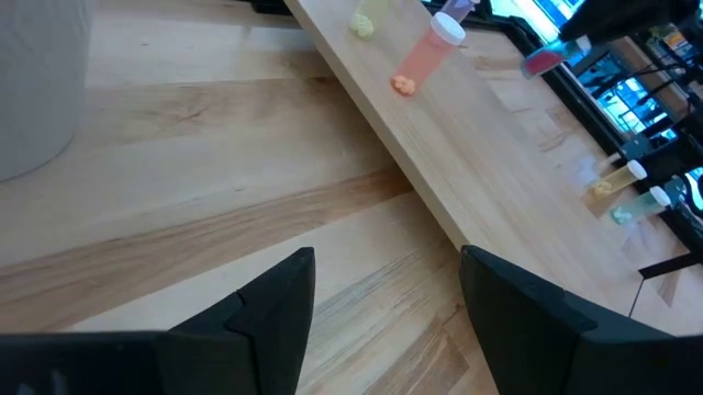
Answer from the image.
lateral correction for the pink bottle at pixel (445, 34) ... Right.
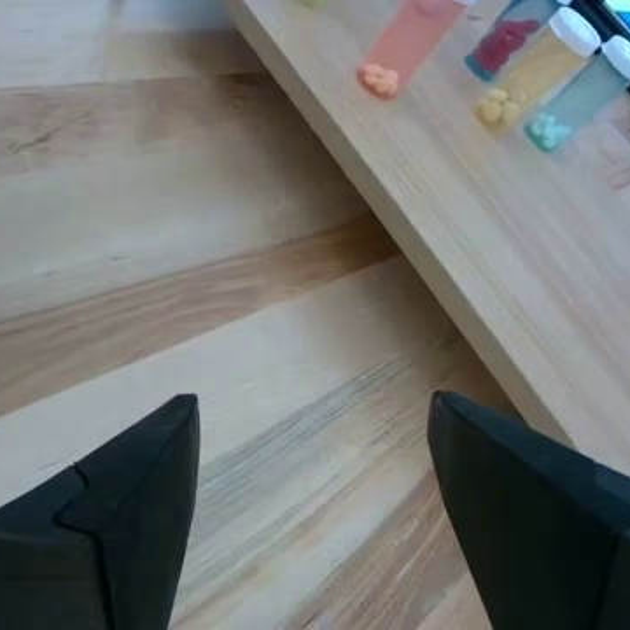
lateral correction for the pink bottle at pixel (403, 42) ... Right.
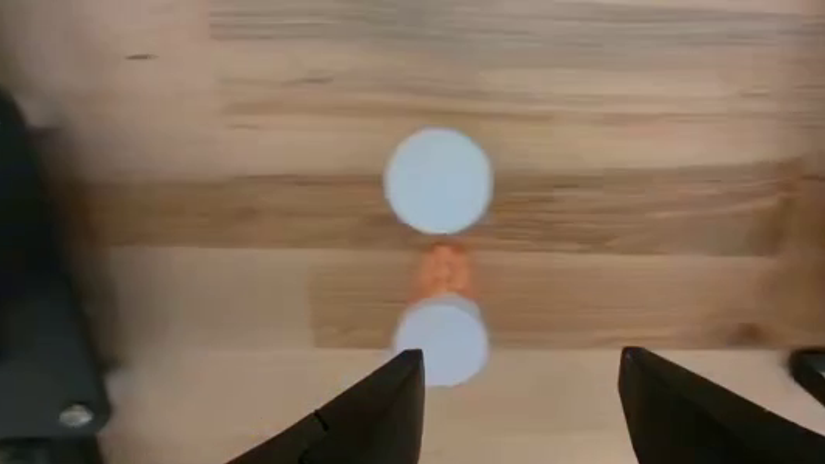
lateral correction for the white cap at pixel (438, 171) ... Left.
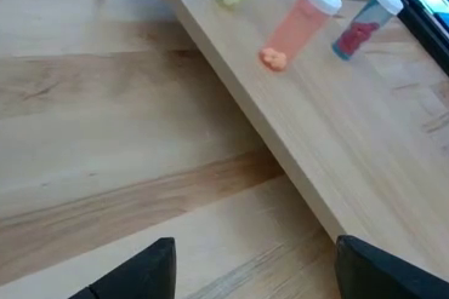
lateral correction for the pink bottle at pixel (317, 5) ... Right.
